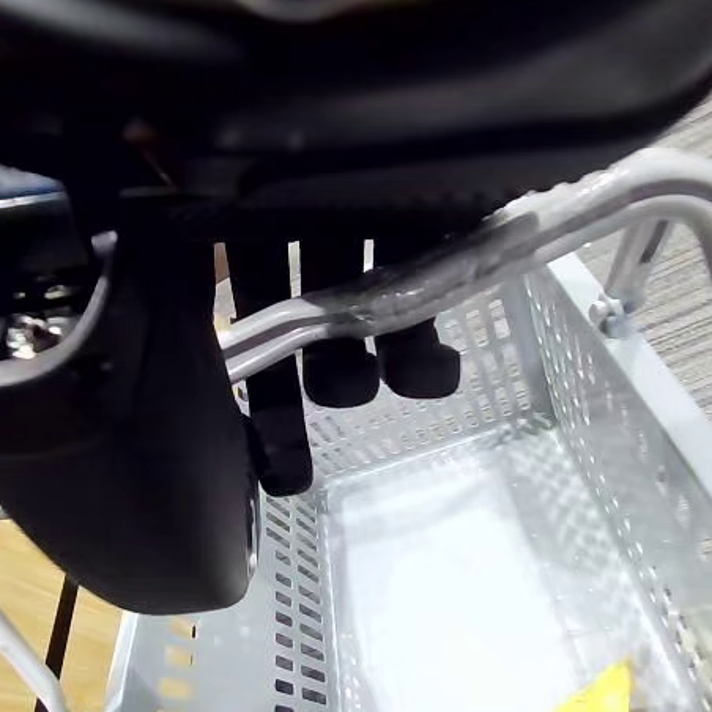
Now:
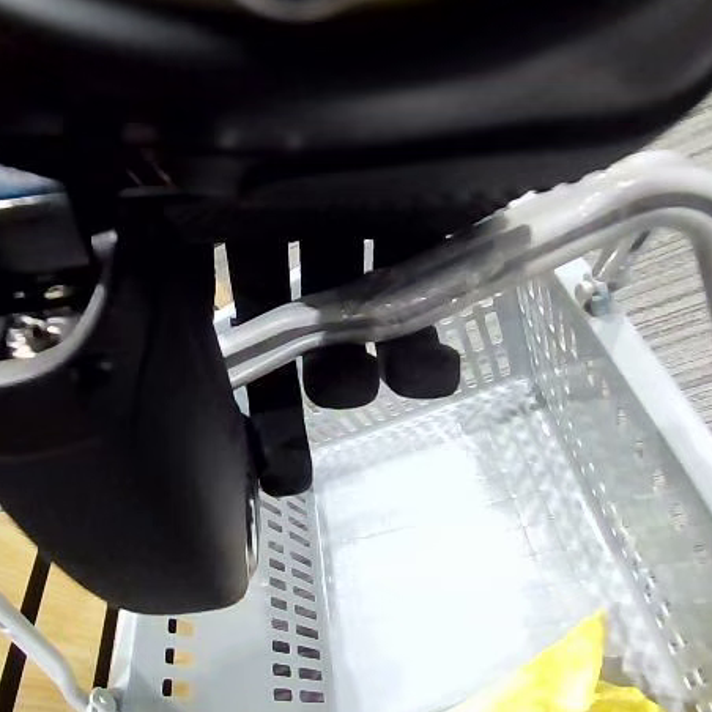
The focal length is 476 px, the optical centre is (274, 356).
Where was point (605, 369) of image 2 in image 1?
[650, 416]
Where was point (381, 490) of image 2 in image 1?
[410, 537]
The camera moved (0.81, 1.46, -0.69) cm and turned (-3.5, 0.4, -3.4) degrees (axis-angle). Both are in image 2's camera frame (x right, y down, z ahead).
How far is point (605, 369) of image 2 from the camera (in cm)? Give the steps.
Same point in image 1: (650, 416)
Lens distortion: small
Corrected for the turn = (650, 416) rotated by (3.5, -0.4, 3.4) degrees = (639, 408)
Disparity in y = 408 − 369 = 39 px
Pixels from centre = 408 − 356 = 52 px
Depth = (focal length × move down − pixels from centre × move ahead) ÷ disparity = (476 × 1.46 − 52 × (-0.69)) ÷ 39 = (694.96 − (-35.88)) ÷ 39 = 730.84 ÷ 39 = 18.7 cm
